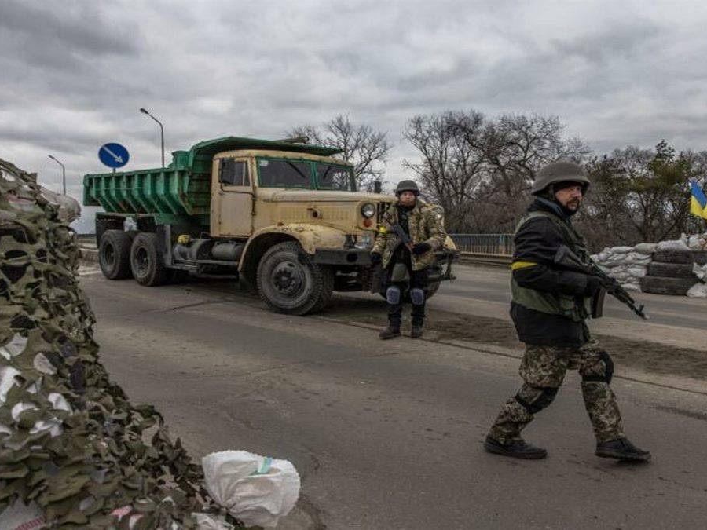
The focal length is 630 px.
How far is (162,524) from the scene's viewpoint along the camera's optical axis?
1767 millimetres

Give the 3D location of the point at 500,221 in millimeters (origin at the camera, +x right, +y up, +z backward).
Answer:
(7571, 2221, -32301)

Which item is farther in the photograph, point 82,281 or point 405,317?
point 82,281

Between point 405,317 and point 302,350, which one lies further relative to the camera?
point 405,317

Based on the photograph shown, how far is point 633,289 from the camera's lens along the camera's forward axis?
492 inches

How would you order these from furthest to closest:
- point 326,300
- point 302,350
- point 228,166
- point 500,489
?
point 228,166 → point 326,300 → point 302,350 → point 500,489

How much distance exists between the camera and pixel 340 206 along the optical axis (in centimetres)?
874

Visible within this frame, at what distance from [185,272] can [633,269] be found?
9.00 metres

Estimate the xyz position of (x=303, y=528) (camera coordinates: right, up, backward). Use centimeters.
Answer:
(-22, -117, -283)

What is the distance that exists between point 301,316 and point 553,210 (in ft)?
18.0

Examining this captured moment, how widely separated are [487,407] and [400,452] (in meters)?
1.08

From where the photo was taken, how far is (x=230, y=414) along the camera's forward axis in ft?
14.6

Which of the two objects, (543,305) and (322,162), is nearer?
(543,305)

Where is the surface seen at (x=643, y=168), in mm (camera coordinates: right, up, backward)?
(15493, 5159, -33247)

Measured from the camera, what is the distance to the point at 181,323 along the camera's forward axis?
8.07 m

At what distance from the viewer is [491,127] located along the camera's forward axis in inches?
1757

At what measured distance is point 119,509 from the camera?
1.74m

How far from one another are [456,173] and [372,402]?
140 ft

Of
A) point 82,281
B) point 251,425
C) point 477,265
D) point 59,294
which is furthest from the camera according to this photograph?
point 477,265

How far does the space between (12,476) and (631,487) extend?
9.37 feet

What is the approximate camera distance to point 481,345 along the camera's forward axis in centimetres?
670

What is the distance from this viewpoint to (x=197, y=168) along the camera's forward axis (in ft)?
35.7

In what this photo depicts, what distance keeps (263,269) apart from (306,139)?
3.09 metres
